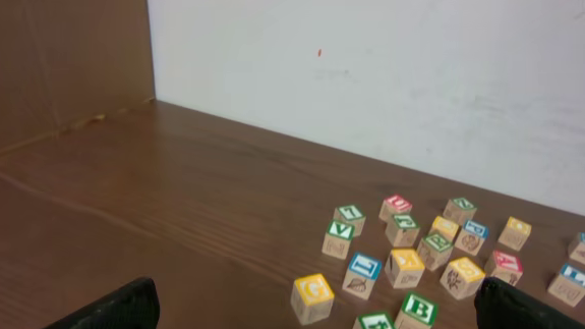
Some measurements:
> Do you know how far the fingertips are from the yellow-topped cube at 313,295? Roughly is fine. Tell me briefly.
About 0.22 metres from the yellow-topped cube at 313,295.
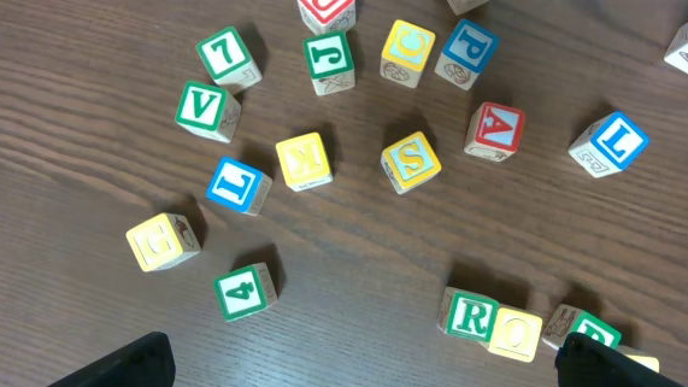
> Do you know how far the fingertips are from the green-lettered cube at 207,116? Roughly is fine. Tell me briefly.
About 0.22 metres from the green-lettered cube at 207,116.
